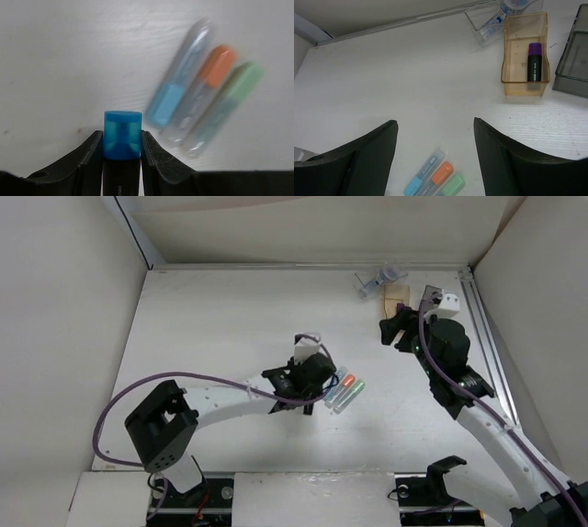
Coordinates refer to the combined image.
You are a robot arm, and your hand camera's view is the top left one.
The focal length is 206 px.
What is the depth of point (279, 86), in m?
0.234
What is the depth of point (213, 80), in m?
0.208
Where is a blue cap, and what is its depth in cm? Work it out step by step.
Pixel: (123, 127)
Edges: (103, 135), (140, 135)
Apparent span = 140 - 103 = 37 px
Real span ≈ 2.4 cm
Distance = focal length * real span / apparent span = 206 * 2.4 / 37 = 13.4 cm
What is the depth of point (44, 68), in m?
0.196
